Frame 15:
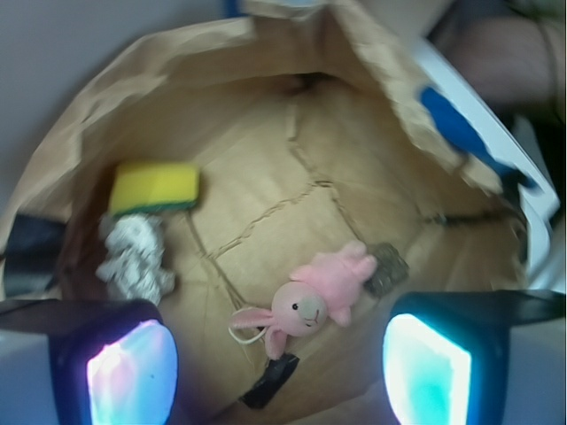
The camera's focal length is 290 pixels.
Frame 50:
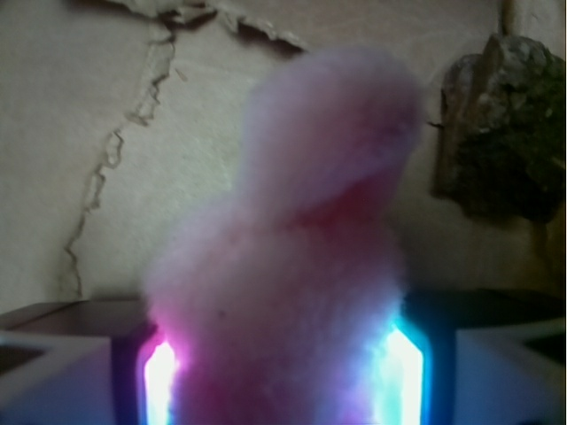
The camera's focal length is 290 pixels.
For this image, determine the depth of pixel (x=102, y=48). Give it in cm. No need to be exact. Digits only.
7
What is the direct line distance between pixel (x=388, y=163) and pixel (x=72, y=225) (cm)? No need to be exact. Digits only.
8
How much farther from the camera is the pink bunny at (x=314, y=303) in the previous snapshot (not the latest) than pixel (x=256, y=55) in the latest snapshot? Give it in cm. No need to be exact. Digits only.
11
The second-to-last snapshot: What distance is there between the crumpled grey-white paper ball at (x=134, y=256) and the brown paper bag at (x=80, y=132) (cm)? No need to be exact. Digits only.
8
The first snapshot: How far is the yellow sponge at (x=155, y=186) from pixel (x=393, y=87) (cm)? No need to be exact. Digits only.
15
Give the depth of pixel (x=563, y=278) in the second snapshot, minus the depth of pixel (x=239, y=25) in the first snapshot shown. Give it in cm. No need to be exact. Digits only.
-8
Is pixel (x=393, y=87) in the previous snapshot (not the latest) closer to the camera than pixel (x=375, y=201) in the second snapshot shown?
no
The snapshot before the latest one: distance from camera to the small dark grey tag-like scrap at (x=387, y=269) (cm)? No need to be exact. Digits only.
20
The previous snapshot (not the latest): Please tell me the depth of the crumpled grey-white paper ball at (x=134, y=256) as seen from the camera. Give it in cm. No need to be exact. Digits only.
18
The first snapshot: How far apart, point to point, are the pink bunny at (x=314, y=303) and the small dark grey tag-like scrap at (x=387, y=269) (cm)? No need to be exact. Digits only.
6
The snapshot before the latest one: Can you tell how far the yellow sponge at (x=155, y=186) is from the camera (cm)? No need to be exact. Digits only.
19
